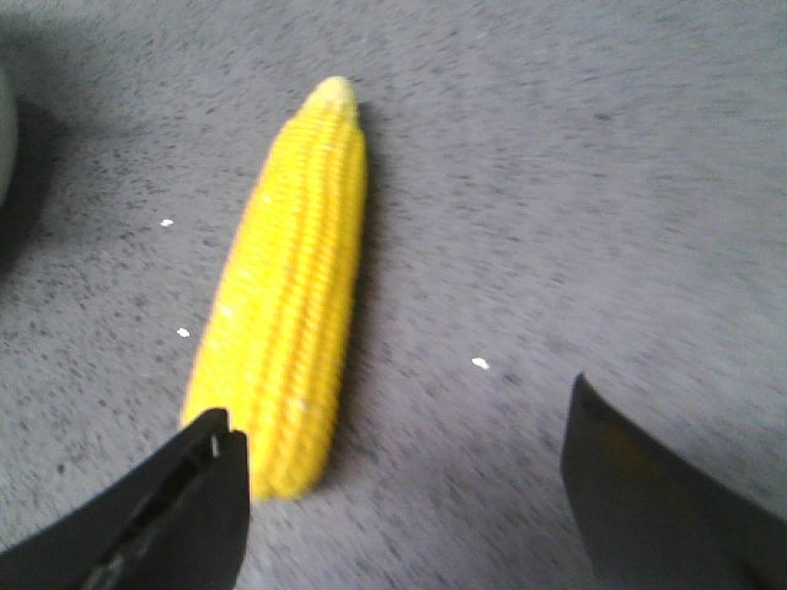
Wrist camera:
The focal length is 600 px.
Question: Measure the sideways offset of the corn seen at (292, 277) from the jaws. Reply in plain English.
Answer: 3.9 centimetres left.

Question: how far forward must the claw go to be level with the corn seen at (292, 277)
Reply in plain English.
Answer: Close to 10.5 centimetres.

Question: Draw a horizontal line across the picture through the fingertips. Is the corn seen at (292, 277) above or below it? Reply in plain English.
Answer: The corn seen at (292, 277) appears above the fingertips in the picture.

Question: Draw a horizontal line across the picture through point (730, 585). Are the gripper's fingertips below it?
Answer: No.

